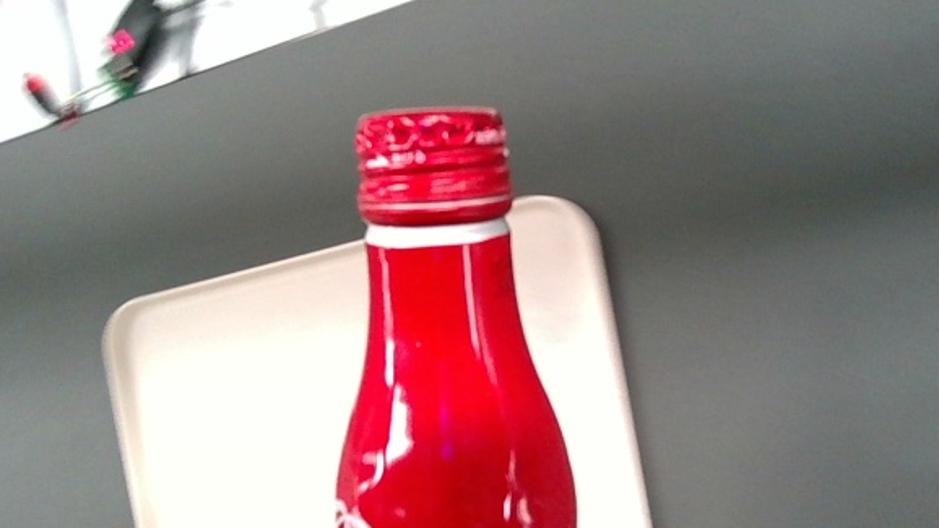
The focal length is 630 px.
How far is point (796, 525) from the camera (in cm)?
36.7
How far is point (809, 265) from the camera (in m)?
0.37
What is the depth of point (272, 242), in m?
0.46
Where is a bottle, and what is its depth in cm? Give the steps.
Position in the image: (455, 507)
Opposite edges: (350, 422), (556, 422)
Size in the image = 556 - 350 = 206 px
Actual size ≈ 3.9 cm
Depth = focal length × actual size / size in the image = 630 × 3.9 / 206 = 11.9 cm
